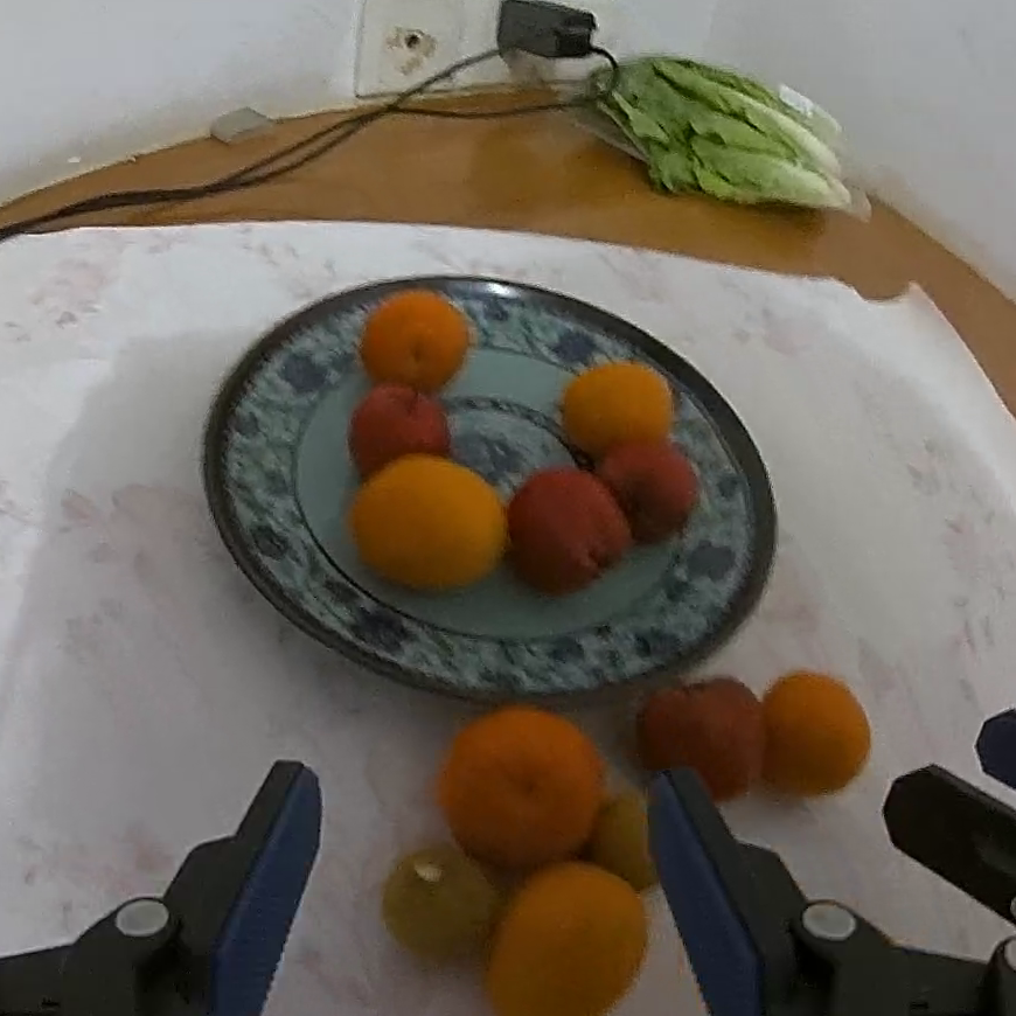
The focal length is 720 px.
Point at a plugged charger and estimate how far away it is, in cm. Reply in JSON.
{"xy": [551, 30], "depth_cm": 38.9}
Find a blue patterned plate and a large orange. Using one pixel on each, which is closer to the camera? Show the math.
Blue patterned plate: pixel (278, 474), depth ~ 20.3 cm
Large orange: pixel (519, 785), depth ~ 14.1 cm
Depths: 14.1 < 20.3
Answer: large orange
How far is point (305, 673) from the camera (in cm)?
17.7
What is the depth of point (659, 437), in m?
0.211
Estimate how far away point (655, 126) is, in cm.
40.2
